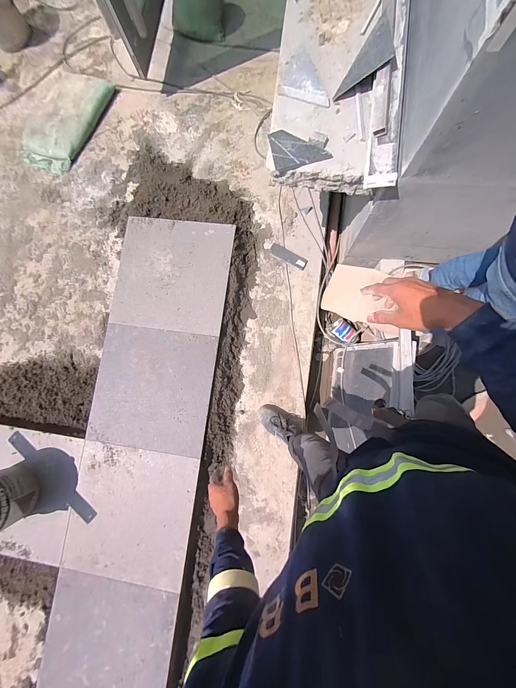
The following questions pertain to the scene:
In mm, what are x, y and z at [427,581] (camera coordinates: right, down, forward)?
(110, 154, 170)

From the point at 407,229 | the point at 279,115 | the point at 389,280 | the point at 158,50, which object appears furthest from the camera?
the point at 158,50

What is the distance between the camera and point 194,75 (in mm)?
1777

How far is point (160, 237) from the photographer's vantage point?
4.746 feet

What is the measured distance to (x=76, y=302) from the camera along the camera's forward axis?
158.5 centimetres

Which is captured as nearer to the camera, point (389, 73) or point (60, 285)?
point (389, 73)

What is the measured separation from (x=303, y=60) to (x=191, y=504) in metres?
1.941

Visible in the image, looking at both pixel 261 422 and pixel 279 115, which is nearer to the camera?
pixel 279 115

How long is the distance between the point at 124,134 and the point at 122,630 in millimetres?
2828

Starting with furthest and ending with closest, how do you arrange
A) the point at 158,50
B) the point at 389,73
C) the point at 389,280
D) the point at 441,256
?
the point at 158,50
the point at 441,256
the point at 389,73
the point at 389,280

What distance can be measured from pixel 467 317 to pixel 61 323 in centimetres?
193.1

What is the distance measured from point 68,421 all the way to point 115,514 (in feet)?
1.836

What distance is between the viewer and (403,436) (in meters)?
0.452

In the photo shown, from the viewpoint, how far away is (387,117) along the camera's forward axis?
33.66 inches

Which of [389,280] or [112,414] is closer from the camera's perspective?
[389,280]

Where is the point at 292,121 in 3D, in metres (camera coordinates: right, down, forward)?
(0.127, -0.822, 0.971)

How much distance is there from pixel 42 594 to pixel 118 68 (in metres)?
3.290

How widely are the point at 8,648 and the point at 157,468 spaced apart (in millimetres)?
1337

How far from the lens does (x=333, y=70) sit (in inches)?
38.56

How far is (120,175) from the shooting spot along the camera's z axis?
1697 mm

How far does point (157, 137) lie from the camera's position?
5.576 ft

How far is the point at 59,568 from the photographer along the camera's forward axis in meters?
1.322

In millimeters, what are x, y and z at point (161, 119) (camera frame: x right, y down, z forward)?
(-635, -1467, 1719)
